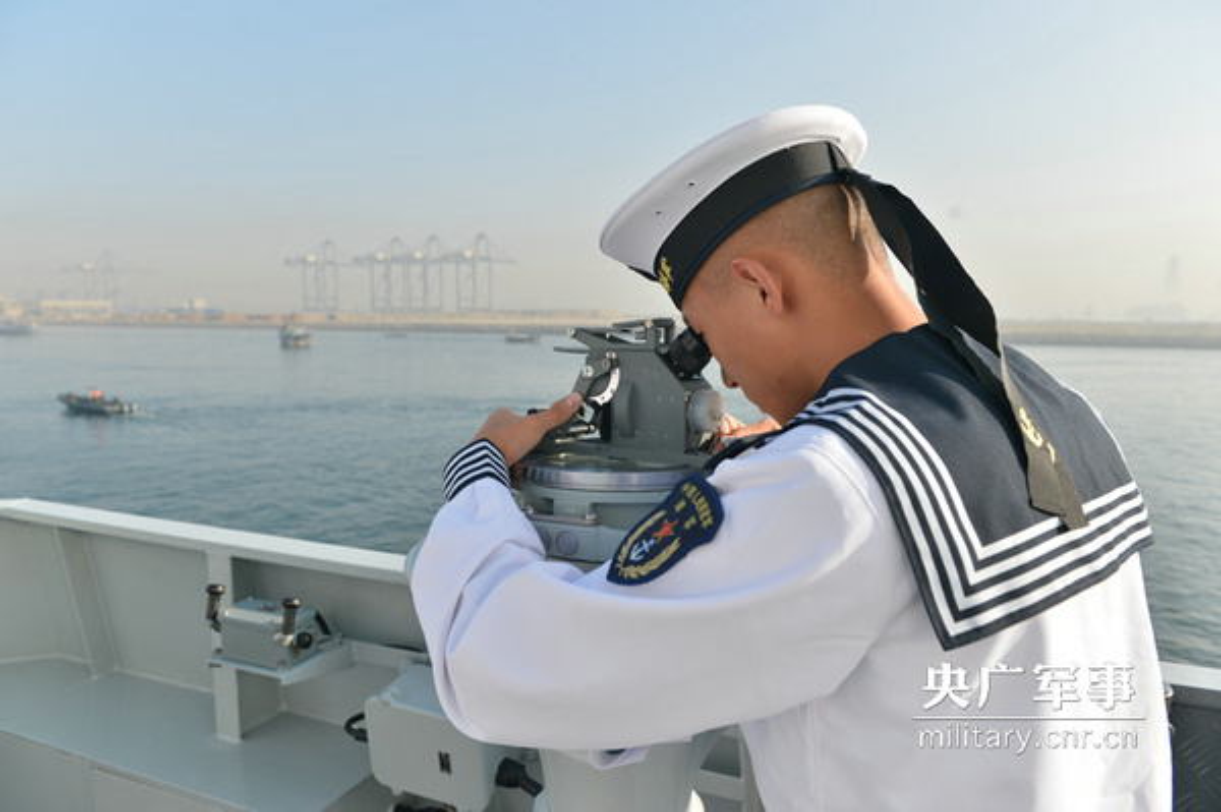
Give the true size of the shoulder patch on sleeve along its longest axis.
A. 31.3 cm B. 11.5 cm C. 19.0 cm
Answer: B
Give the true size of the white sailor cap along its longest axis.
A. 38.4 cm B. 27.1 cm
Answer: B
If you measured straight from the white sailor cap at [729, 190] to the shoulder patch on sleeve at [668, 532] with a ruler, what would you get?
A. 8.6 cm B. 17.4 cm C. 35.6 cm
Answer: C
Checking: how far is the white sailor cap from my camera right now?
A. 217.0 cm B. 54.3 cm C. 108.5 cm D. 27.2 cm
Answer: C
